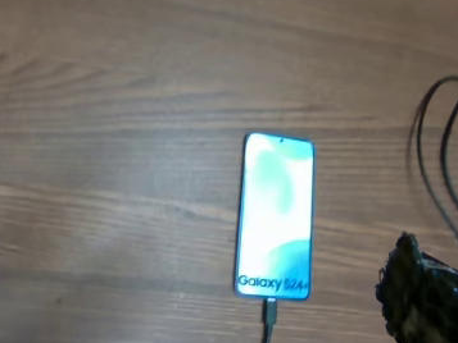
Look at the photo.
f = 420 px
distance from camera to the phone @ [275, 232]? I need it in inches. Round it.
16 in

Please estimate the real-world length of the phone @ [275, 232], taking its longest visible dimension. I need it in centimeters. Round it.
16 cm

